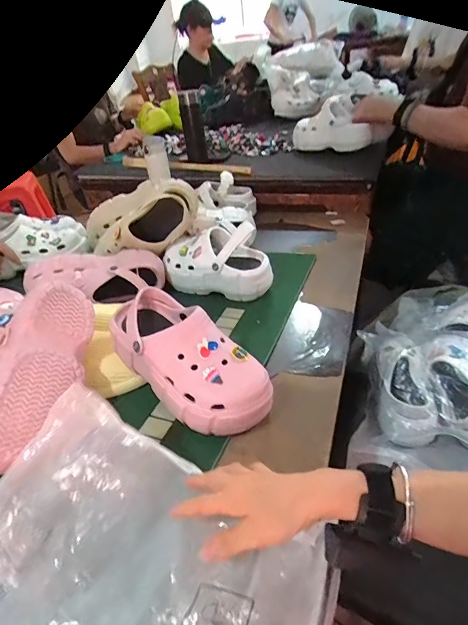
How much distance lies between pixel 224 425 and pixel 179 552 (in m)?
0.142

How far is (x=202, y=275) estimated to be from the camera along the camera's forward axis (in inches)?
30.14

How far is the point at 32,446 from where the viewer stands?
381 millimetres

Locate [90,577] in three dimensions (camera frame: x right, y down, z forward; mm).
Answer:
(-135, 248, 360)

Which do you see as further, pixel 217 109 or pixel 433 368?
pixel 217 109

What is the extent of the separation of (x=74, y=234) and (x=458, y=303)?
3.404 ft

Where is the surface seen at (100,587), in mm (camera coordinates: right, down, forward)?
(-124, 255, 356)

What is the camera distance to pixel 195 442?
500mm

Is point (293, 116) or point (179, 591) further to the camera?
point (293, 116)

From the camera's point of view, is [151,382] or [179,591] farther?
[151,382]

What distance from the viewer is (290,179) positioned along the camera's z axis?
3.582ft

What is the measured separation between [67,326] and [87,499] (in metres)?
0.243

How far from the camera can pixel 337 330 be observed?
0.665 meters

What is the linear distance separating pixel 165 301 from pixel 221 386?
173mm

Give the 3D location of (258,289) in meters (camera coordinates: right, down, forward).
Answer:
(0.048, -0.044, 0.750)

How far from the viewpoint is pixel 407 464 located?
0.690 metres

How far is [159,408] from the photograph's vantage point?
0.544 metres

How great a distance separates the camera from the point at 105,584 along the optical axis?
1.179ft

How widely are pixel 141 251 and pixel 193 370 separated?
1.270ft

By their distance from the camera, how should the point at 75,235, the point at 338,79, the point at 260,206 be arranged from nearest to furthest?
the point at 75,235, the point at 260,206, the point at 338,79

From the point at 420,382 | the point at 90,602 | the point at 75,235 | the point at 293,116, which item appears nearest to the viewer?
the point at 90,602

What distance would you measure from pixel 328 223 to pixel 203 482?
2.869 feet

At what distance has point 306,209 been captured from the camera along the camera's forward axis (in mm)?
1131
